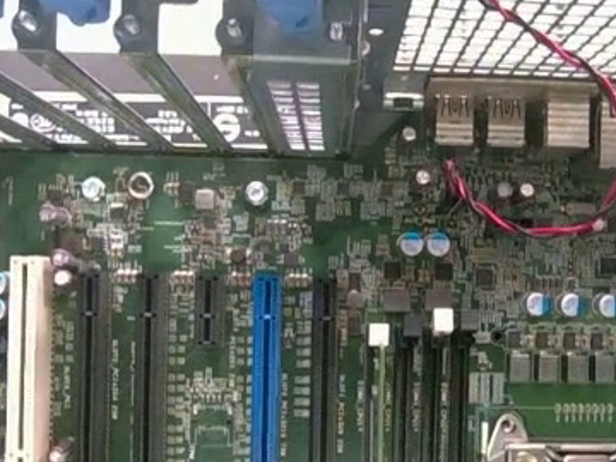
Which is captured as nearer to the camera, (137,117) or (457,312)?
(137,117)

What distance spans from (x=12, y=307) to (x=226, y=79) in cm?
12.4

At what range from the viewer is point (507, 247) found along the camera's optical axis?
0.796ft

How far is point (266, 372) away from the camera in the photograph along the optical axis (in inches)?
9.29

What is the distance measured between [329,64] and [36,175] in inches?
5.96

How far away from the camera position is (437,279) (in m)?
0.243

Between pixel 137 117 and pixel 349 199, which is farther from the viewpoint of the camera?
pixel 349 199

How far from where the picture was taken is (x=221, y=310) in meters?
0.241

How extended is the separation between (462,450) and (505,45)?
140 mm

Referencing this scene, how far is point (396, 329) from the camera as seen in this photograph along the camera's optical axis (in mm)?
240

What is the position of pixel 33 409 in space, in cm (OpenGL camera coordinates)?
(-9.2, -6.1, -23.0)

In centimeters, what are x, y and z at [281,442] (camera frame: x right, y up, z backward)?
(-1.0, -7.6, -24.0)

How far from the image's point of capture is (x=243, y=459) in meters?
0.241

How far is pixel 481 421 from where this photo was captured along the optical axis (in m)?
0.237

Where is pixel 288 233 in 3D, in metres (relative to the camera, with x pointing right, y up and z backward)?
(-0.007, -0.001, -0.246)

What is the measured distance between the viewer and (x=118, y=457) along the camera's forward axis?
24.2 centimetres

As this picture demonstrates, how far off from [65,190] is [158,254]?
0.040 metres

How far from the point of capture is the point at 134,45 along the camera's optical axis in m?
0.142

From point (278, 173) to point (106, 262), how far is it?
0.227 ft

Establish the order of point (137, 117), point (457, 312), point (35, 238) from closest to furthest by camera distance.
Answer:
point (137, 117), point (457, 312), point (35, 238)

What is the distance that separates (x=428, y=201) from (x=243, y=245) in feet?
0.226

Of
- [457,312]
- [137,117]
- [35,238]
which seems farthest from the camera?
[35,238]
